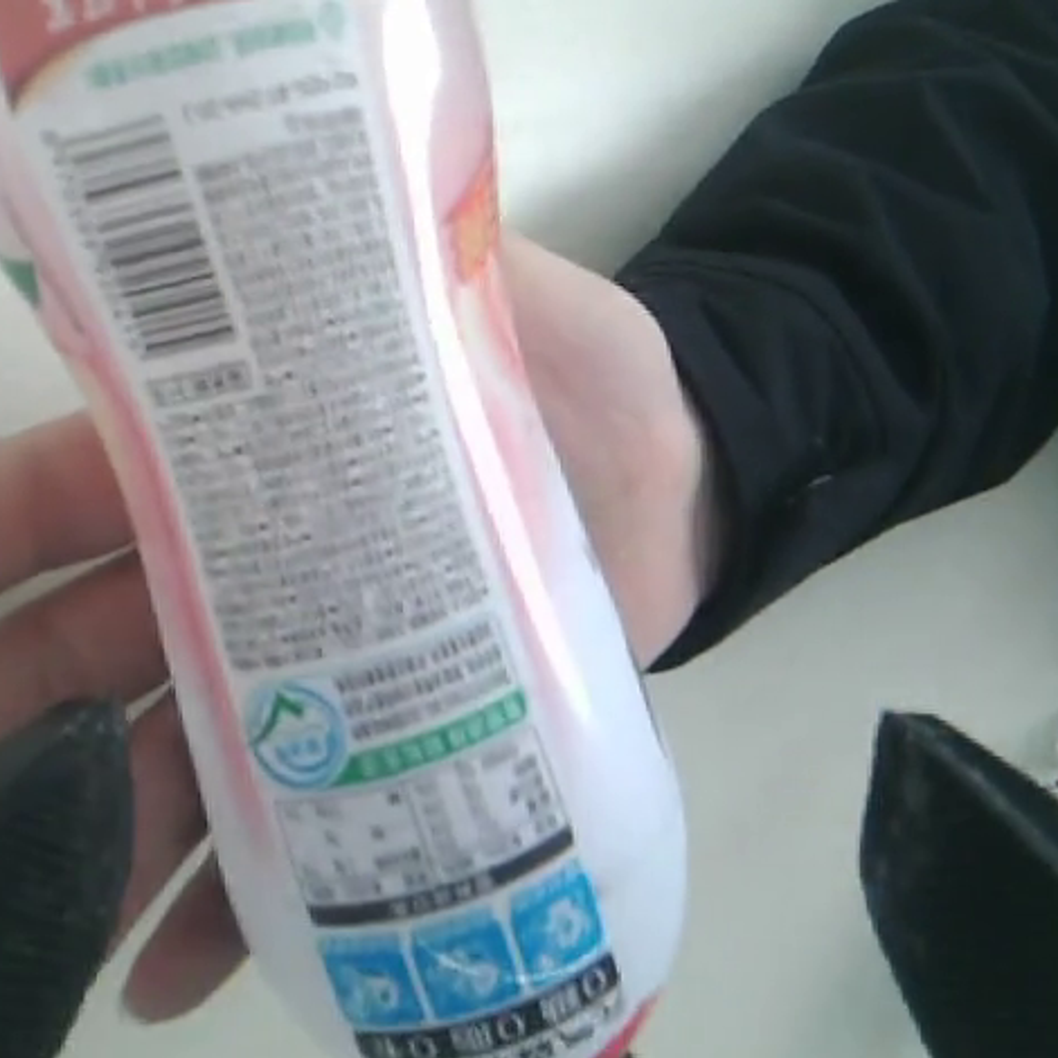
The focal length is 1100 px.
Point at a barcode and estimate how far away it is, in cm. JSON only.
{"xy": [129, 190], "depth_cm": 9.7}
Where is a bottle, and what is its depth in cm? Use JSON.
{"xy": [232, 196], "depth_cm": 9.7}
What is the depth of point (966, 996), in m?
0.10
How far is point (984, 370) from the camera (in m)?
0.27
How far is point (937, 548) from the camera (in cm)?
45.0
